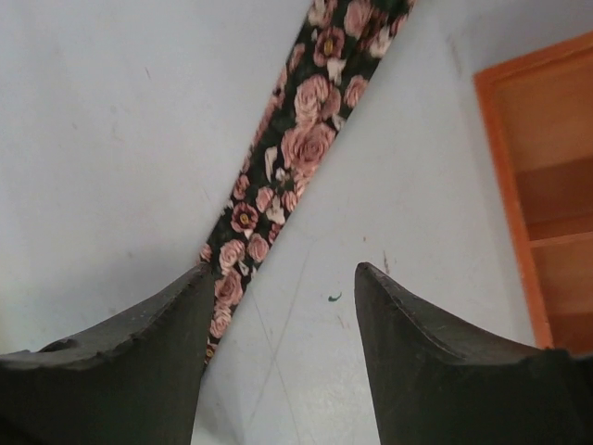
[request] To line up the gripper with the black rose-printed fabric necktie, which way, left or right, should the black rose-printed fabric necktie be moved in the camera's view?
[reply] left
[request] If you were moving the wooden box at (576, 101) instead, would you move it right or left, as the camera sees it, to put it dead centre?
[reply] left
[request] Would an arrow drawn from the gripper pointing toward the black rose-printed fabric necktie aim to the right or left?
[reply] right
